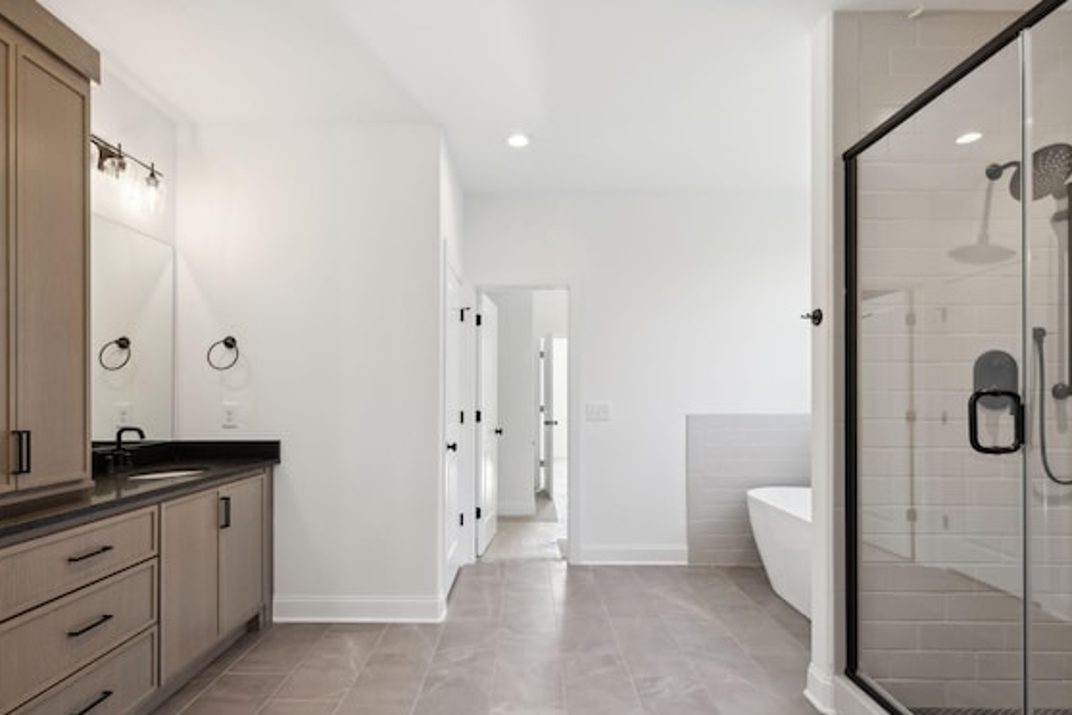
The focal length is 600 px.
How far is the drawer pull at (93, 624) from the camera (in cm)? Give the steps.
Endpoints: (67, 637), (112, 615)
Actual size: about 14.8 cm
Apparent size = sqrt((112 - 67)^2 + (637 - 615)^2) = 50 px
Distance from the camera = focal length * actual size / apparent size = 600 * 14.8 / 50 = 177.6 cm
